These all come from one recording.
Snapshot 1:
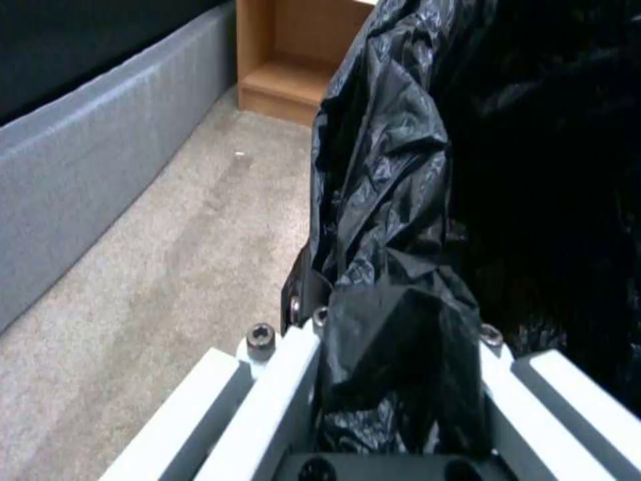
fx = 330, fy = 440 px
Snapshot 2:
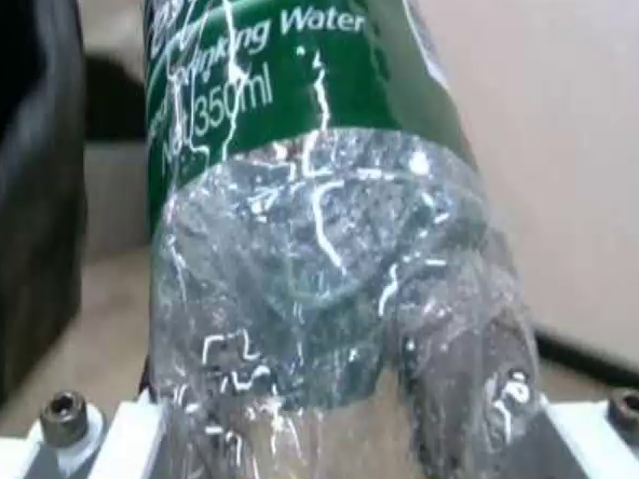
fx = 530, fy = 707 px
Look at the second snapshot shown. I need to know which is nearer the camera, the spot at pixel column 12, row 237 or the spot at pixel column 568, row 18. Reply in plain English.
Between the spot at pixel column 12, row 237 and the spot at pixel column 568, row 18, the lens is nearest to the spot at pixel column 12, row 237.
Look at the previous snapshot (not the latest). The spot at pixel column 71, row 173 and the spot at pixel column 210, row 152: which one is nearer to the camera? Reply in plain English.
Of the spot at pixel column 71, row 173 and the spot at pixel column 210, row 152, nearest the camera position is the spot at pixel column 71, row 173.
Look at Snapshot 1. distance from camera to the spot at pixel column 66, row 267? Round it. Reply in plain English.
The distance from the camera to the spot at pixel column 66, row 267 is 52 cm.
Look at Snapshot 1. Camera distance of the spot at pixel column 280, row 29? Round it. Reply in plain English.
Seen from the camera, the spot at pixel column 280, row 29 lies at a depth of 112 cm.
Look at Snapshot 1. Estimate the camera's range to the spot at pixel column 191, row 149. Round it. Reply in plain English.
Seen from the camera, the spot at pixel column 191, row 149 lies at a depth of 79 cm.
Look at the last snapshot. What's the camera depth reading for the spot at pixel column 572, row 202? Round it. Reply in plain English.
The spot at pixel column 572, row 202 is at a depth of 110 cm.
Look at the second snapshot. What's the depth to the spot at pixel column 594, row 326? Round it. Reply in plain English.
Looking through the camera, the spot at pixel column 594, row 326 is about 109 cm away.
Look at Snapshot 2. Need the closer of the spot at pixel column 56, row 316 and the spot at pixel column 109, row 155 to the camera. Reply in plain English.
The spot at pixel column 56, row 316 and the spot at pixel column 109, row 155 differ in depth, and the closer of them is the spot at pixel column 56, row 316.
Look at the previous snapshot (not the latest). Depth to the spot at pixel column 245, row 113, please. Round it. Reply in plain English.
Judging by eye, the spot at pixel column 245, row 113 is 95 cm from the camera.
